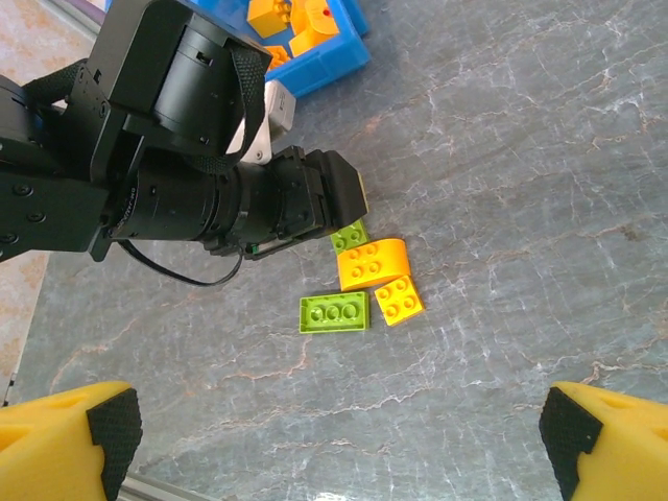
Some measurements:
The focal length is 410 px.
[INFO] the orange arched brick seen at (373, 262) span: 2.4 in
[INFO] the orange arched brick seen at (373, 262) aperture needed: 1.4 in
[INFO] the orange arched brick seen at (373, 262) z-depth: 13.4 in
